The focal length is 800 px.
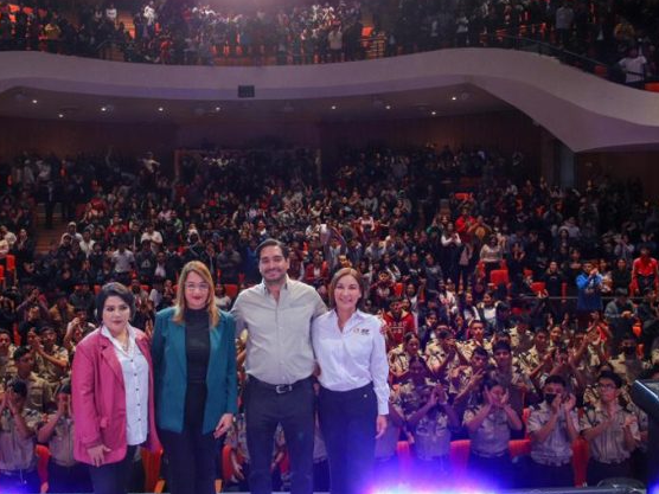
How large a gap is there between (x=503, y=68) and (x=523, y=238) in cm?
380

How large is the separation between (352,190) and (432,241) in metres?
5.51

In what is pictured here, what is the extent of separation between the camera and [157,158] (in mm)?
23263

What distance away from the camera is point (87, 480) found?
5.43 m

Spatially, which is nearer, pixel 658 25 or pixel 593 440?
pixel 593 440

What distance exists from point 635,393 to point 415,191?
13077mm

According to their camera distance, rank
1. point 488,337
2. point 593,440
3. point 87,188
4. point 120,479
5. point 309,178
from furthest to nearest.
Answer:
point 309,178 → point 87,188 → point 488,337 → point 593,440 → point 120,479

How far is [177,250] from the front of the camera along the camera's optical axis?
1257 cm

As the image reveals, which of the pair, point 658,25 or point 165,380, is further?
point 658,25

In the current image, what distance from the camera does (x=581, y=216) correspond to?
13645mm

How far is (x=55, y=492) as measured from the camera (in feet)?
17.4

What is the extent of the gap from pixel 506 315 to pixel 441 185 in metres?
8.15

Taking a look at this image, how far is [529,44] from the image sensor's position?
14.6 meters

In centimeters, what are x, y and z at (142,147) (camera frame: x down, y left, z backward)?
(-291, 545, -2302)

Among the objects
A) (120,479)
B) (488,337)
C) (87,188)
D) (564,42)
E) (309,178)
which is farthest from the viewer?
(309,178)

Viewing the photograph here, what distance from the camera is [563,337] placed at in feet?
27.0

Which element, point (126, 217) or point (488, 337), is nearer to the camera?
point (488, 337)

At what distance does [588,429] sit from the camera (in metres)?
5.51

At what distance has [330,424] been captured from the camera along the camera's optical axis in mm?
4063

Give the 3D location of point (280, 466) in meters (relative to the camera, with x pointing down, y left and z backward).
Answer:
(1.47, 0.33, -5.35)

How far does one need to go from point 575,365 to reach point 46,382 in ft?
15.8

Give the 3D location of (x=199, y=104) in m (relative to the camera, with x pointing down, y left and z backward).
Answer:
(-3.49, 3.18, -19.42)

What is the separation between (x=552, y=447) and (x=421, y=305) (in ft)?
17.6
